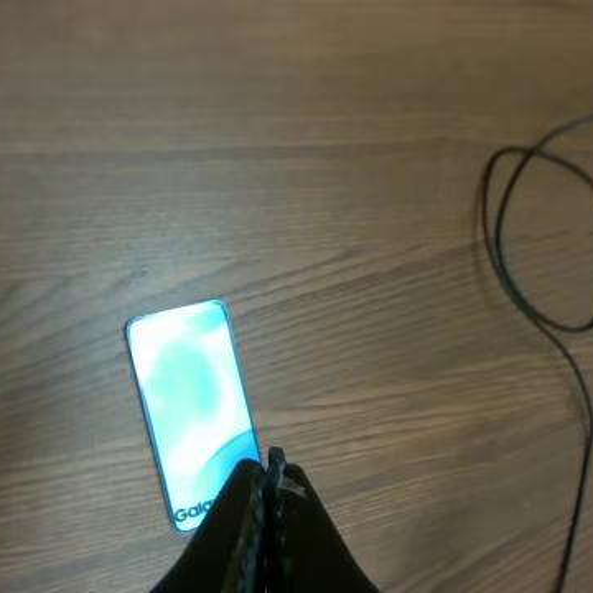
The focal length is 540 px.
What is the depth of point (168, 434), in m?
0.384
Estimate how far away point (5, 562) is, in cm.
34.4
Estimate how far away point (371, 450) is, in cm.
45.4
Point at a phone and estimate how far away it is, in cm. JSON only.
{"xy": [180, 338], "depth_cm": 39.4}
